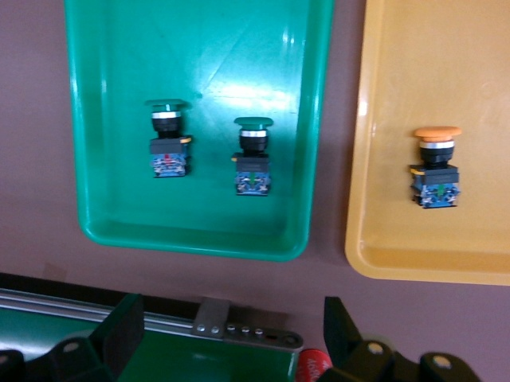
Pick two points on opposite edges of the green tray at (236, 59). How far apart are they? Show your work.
Physical size ≈ 24.9 cm
Edge pixels: (74, 130), (318, 130)
Apparent size = 318 − 74 = 244 px
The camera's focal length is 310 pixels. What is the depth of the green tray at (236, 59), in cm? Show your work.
Depth = focal length × physical size ÷ apparent size = 310 × 24.9 ÷ 244 = 31.6 cm
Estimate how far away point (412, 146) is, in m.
0.320
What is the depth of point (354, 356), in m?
0.101
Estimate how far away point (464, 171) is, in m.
0.323
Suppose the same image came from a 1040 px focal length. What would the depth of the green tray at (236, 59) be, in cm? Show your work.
Depth = focal length × physical size ÷ apparent size = 1040 × 24.9 ÷ 244 = 106.1 cm
